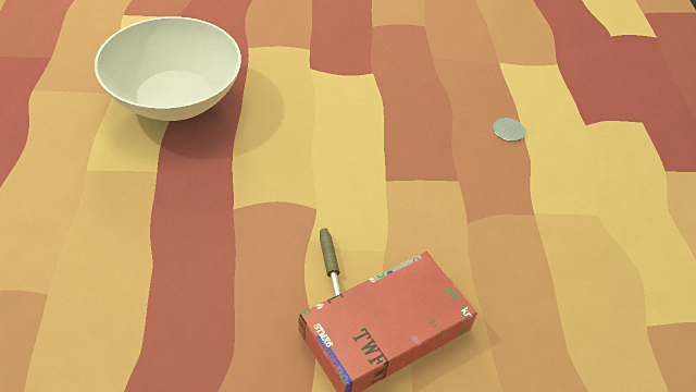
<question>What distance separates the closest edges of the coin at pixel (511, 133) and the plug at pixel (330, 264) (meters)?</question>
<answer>0.16</answer>
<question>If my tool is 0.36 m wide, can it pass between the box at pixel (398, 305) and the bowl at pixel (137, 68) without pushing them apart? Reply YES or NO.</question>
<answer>NO</answer>
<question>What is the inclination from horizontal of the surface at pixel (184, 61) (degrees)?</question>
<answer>46</answer>
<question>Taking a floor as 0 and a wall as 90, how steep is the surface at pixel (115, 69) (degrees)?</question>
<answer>55</answer>
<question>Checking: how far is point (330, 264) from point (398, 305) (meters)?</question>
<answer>0.06</answer>
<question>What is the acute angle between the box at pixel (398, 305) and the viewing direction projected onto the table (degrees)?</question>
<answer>53</answer>
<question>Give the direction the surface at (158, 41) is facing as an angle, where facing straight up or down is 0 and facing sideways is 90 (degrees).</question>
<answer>56</answer>
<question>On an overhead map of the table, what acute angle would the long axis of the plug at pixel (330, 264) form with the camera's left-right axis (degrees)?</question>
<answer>79</answer>
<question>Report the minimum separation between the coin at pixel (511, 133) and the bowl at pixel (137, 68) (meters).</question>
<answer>0.20</answer>
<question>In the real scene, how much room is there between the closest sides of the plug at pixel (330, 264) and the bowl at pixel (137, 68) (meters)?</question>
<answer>0.12</answer>
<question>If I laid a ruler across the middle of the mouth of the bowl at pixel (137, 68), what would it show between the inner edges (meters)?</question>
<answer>0.10</answer>
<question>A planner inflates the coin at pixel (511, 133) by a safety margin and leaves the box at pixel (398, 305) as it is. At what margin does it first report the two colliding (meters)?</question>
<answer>0.14</answer>
